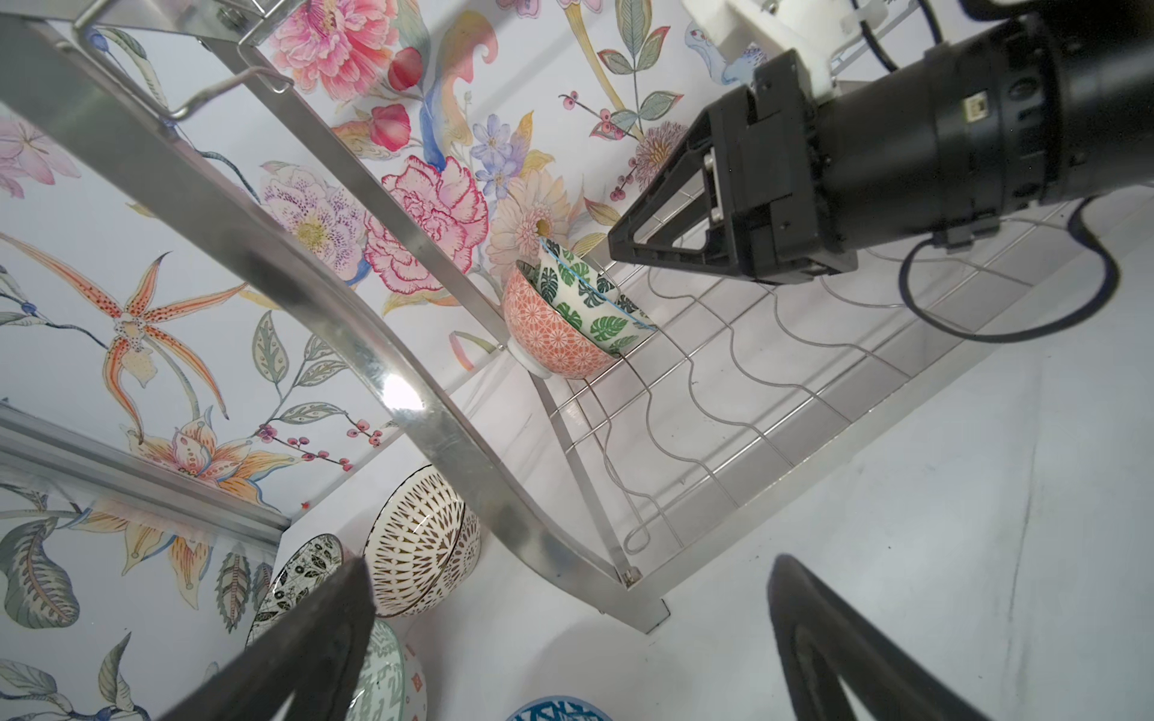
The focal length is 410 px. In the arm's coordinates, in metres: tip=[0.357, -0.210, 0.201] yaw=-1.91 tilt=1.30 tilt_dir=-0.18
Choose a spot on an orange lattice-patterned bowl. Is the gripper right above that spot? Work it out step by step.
Orange lattice-patterned bowl: at (554, 340)
Where the gripper would land: (756, 696)
Error right in the image ~ -0.062 m
Error up in the image ~ 0.188 m
Image right, in the arm's axes = (cos(yaw), sin(yaw)) = (cos(-1.91), sin(-1.91)) = (-0.333, -0.943)
Image up, in the arm's axes = (-sin(yaw), cos(yaw)) = (0.943, -0.333)
Move = error right * image right + error up * image up = -0.062 * (-0.333, -0.943) + 0.188 * (0.943, -0.333) = (0.198, -0.004) m
New position = tip + move = (0.357, -0.210) + (0.198, -0.004) = (0.555, -0.214) m
Distance to move = sqrt(0.198**2 + (-0.004)**2) = 0.198 m
Lined up (within 0.02 m)? 0.198 >= 0.02, so no
